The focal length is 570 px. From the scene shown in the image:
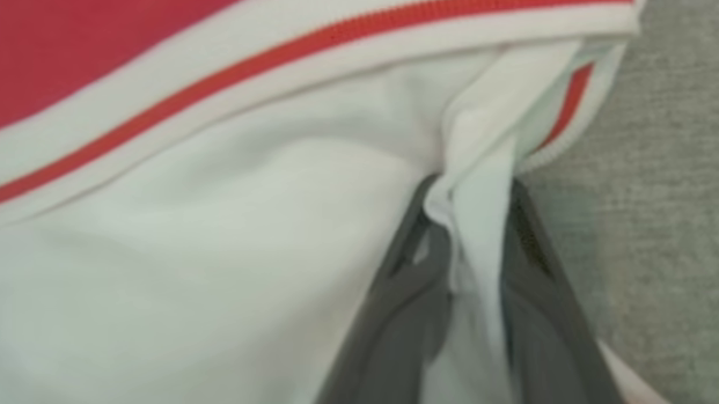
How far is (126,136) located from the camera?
110 millimetres

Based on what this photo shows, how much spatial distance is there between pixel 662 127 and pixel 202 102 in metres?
0.08

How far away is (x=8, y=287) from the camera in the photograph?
0.395ft

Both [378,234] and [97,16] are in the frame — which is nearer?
[378,234]

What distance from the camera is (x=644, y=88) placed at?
87 mm

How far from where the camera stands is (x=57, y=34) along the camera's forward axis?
11.9 centimetres

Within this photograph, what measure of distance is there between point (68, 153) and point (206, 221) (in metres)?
0.03

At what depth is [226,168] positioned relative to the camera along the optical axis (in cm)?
10.3

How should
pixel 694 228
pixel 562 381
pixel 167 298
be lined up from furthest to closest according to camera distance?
1. pixel 167 298
2. pixel 694 228
3. pixel 562 381

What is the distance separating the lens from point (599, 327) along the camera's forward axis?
0.292 ft

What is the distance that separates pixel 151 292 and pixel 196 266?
1.0 cm

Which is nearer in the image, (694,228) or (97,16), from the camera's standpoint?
(694,228)

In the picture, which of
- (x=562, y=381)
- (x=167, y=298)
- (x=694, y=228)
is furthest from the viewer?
(x=167, y=298)

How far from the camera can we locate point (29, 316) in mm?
118

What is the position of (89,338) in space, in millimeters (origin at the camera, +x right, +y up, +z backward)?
(-47, -24, -113)

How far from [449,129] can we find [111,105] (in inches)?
2.51

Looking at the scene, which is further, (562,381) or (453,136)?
(453,136)

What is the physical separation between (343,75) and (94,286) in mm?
61

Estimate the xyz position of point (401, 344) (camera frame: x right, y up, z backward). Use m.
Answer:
(0.005, -0.018, -0.073)

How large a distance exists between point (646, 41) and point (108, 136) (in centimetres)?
9.7

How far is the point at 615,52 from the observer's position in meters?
0.09

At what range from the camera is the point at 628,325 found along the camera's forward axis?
3.44 inches

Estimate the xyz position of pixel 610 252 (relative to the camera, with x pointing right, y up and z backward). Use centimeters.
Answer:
(4.1, -0.9, -8.8)
